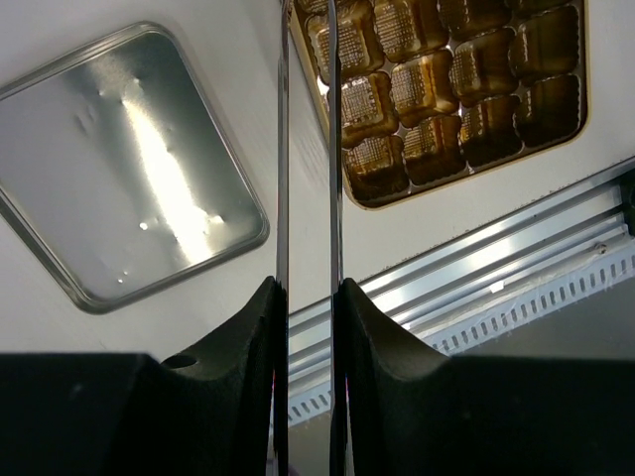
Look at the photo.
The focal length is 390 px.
Looking at the spot at pixel (24,385) and the spot at pixel (370,222), the camera sits closer to the spot at pixel (24,385).
The distance from the camera to the spot at pixel (126,56) is 28 cm.
Comparing the spot at pixel (16,96) and the spot at pixel (304,425), the more distant object is the spot at pixel (304,425).
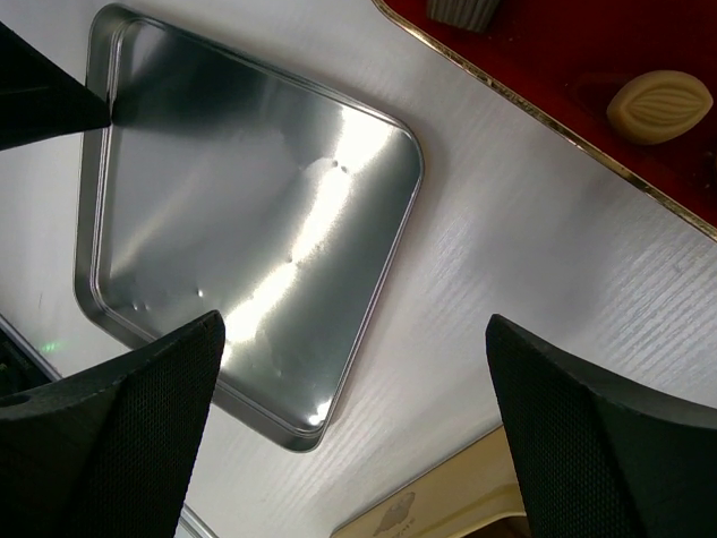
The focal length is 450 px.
Looking at the spot at pixel (458,483) and the spot at pixel (561,90), the camera sits closer to the spot at pixel (561,90).
The distance from the camera to the spot at pixel (427,78) is 17 cm.
Comparing the spot at pixel (623,309) and the spot at pixel (267,225), the more distant object is the spot at pixel (267,225).
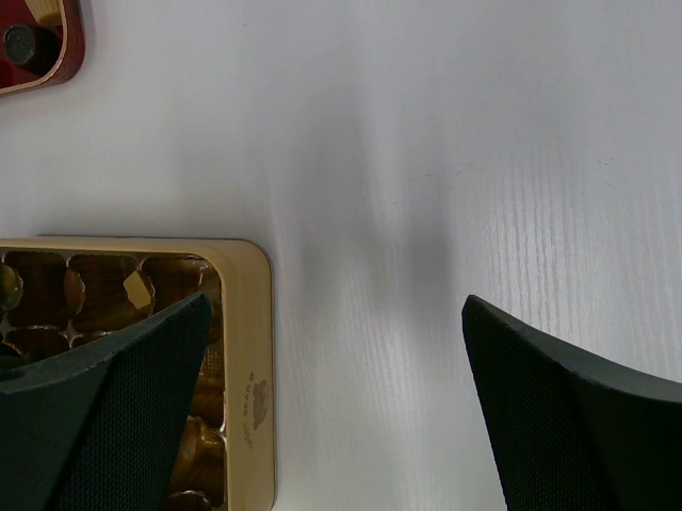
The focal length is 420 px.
Looking at the spot at pixel (516,342) and the spot at pixel (368,219), the camera sits closer to the spot at pixel (516,342).
The distance from the camera to the spot at pixel (51,341) is 23 cm.
Comparing the spot at pixel (78,154) and the spot at pixel (546,223), the more distant object is the spot at pixel (78,154).
